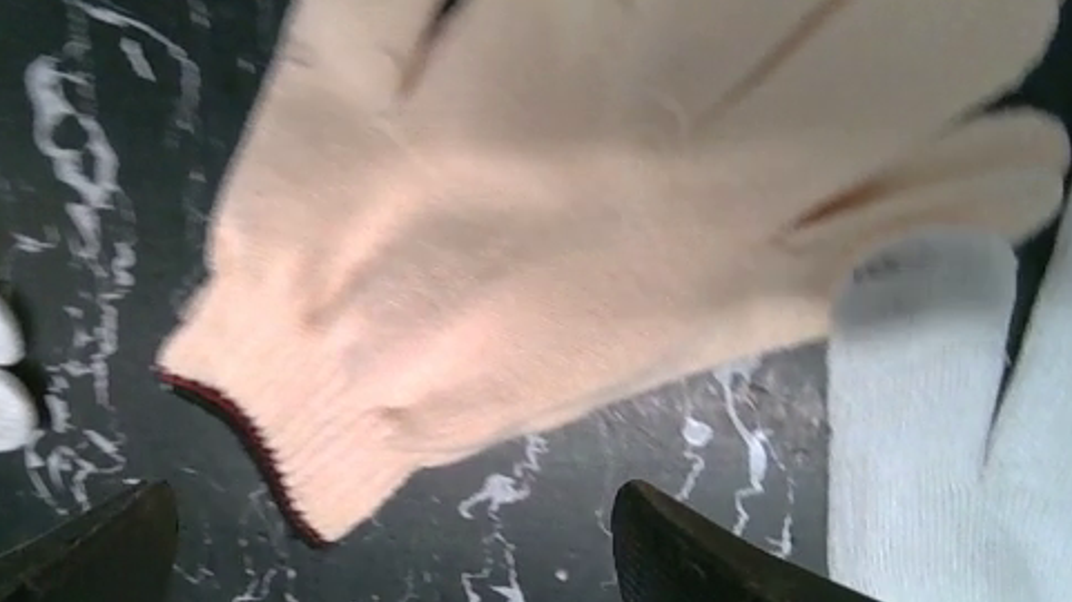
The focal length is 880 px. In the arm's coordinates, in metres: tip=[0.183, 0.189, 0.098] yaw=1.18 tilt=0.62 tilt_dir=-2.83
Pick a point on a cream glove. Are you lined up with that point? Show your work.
Cream glove: at (533, 208)
Where the gripper would land, going straight down: (527, 360)
Offset right in the image ≈ -0.001 m
Offset up in the image ≈ 0.036 m
Image right, in the arm's axes = (cos(yaw), sin(yaw)) = (cos(1.18), sin(1.18)) = (0.381, 0.925)
Image up, in the arm's axes = (-sin(yaw), cos(yaw)) = (-0.925, 0.381)
Move = offset right * image right + offset up * image up = -0.001 * (0.381, 0.925) + 0.036 * (-0.925, 0.381) = (-0.034, 0.013) m
Goal = tip + move = (0.183, 0.189) + (-0.034, 0.013) = (0.149, 0.202) m
Distance to move = sqrt((-0.034)^2 + 0.013^2) = 0.036 m
Lined up (within 0.02 m)? 0.036 >= 0.02, so no
